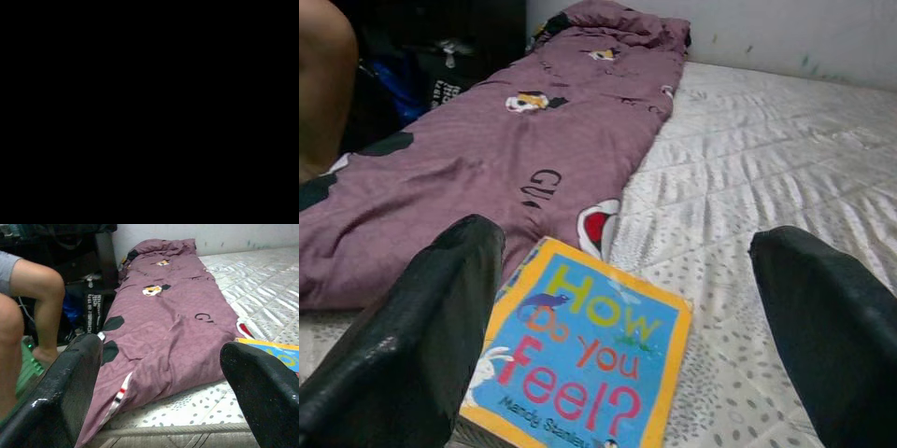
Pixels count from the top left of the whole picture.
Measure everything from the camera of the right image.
Prompt: How far apart, point to point, are pixel (x=644, y=329) and pixel (x=680, y=234), in inches?
Response: 7

Prompt: Camera-to-yellow-edged picture book at (x=585, y=360) range, in inches?
Response: 12

Prompt: Pixel (x=551, y=397) is it farther from camera than pixel (x=680, y=234)? Return a boolean.
Response: False

Prompt: Estimate how far from the lens pixel (x=664, y=394) is. (in inches)
Response: 12

